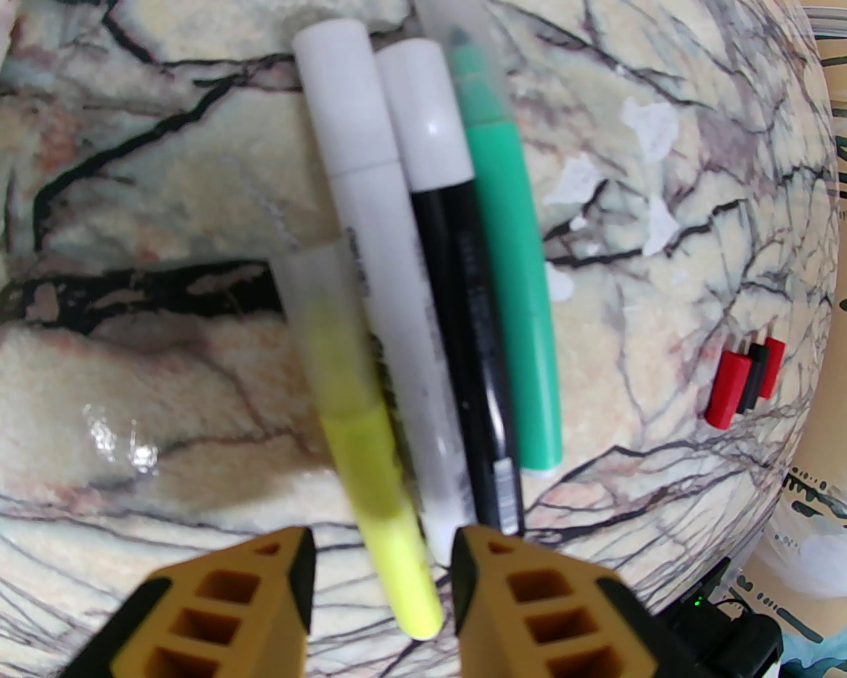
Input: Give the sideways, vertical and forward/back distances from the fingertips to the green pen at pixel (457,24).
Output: right: 0.9 in, up: 4.2 in, forward: 1.8 in
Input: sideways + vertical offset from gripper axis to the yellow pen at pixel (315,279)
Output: left: 0.3 in, up: 2.1 in
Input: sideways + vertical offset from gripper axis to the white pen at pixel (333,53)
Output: left: 0.1 in, up: 3.8 in
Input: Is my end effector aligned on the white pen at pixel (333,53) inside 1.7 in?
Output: no
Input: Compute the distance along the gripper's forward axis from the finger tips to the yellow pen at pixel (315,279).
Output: 0.7 in
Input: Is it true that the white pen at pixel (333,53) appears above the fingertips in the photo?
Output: yes
